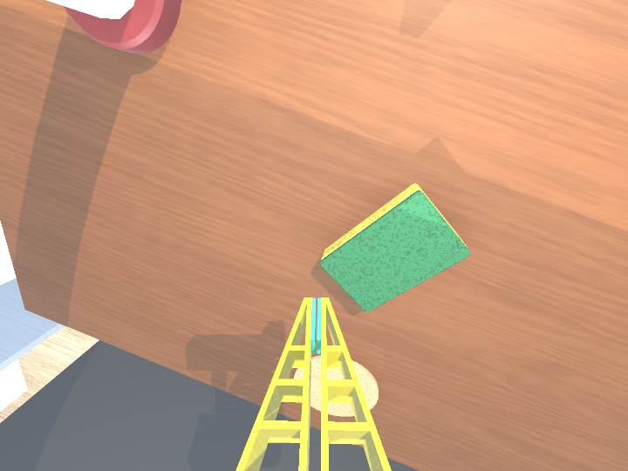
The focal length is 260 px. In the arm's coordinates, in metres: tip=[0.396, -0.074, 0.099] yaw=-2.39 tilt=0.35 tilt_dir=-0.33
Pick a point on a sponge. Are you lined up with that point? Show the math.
Sponge: at (393, 250)
Going straight down, the gripper lands at: (338, 227)
Error right in the image: about 0.046 m
Error up in the image: about -0.006 m
Image right, in the arm's axes = (cos(yaw), sin(yaw)) = (cos(-2.39), sin(-2.39)) = (-0.731, -0.683)
Image up, in the arm's axes = (-sin(yaw), cos(yaw)) = (0.683, -0.731)
Move = error right * image right + error up * image up = 0.046 * (-0.731, -0.683) + (-0.006) * (0.683, -0.731) = (-0.038, -0.027) m
Target = tip + move = (0.396, -0.074) + (-0.038, -0.027) = (0.358, -0.101) m
Distance to move = sqrt((-0.038)^2 + (-0.027)^2) = 0.047 m
Lined up (within 0.02 m)? 0.047 >= 0.02, so no
